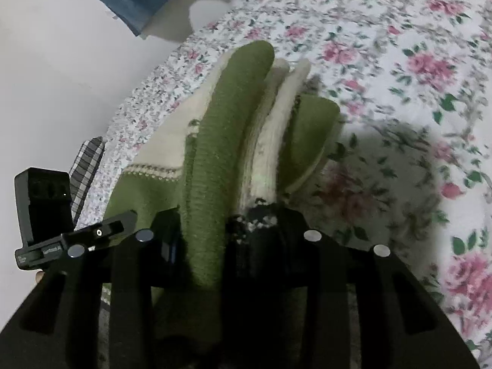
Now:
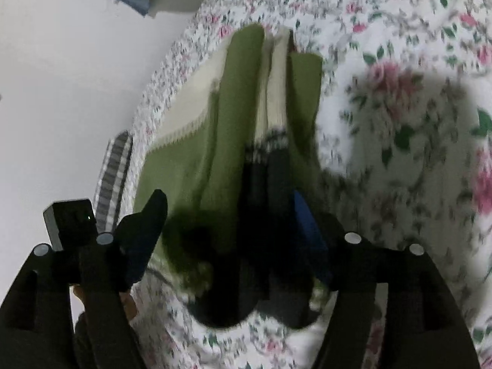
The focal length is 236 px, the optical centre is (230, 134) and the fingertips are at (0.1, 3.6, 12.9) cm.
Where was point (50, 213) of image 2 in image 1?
[23, 180]
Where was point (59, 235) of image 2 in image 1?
[29, 206]
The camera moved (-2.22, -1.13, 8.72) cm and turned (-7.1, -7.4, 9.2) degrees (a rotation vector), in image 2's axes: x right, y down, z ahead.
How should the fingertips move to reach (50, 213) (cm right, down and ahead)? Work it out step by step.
Match in image 1: (23, 180)
Lens distortion: too large to triangulate
Depth ~ 22.5 cm
Right of the camera ~ -23.3 cm
Down from the camera ~ 10.3 cm
Offset = (right, down, depth) - fingertips = (-23.3, 10.3, 22.5) - (0.1, 3.6, 12.9) = (-23.4, 6.7, 9.6) cm
Between the fingers? no
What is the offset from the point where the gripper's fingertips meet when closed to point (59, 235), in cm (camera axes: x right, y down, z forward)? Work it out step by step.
Match in image 1: (29, 206)
Lens distortion: too large to triangulate
Depth ~ 21.1 cm
Right of the camera ~ -20.9 cm
Down from the camera ~ 12.3 cm
Offset = (right, down, depth) - fingertips = (-20.9, 12.3, 21.1) - (0.1, 3.6, 12.9) = (-21.0, 8.7, 8.2) cm
Between the fingers? no
